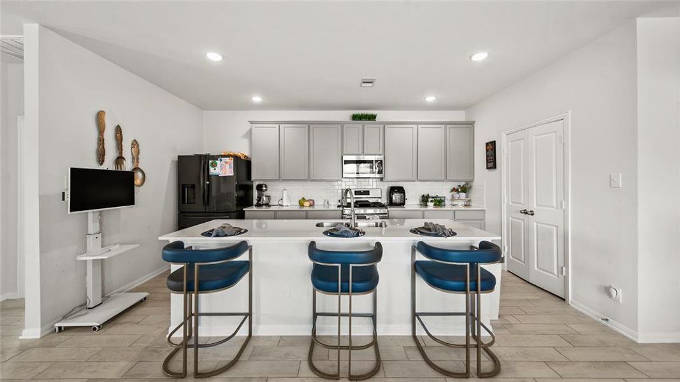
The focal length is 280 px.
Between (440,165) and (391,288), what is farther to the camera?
(440,165)

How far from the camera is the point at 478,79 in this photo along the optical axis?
3650mm

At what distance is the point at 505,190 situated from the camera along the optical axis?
4.02 m

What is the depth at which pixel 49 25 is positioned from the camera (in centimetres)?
242

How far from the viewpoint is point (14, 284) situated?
316cm

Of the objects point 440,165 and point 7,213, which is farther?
point 440,165

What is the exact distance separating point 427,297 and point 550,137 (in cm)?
241

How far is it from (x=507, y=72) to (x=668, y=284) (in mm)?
2575

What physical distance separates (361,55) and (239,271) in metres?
2.40

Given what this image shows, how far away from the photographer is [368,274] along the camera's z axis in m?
2.08

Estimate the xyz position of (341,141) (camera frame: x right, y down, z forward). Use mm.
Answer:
(23, -884, 4887)

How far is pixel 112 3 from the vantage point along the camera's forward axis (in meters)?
2.11

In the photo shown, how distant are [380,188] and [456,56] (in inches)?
104

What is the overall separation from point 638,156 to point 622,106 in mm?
472

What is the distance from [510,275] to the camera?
12.6ft

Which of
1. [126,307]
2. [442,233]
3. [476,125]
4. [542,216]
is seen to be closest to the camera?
[442,233]

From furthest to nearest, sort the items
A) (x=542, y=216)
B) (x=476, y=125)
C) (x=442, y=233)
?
1. (x=476, y=125)
2. (x=542, y=216)
3. (x=442, y=233)

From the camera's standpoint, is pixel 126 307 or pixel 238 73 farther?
pixel 238 73

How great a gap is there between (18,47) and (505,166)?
19.1ft

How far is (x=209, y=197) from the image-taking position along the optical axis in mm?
4285

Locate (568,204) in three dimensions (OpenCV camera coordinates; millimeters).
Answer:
(2431, 146, 2947)

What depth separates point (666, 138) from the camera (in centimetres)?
226

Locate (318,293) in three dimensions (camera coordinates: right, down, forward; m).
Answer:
(-0.18, 0.89, 2.40)
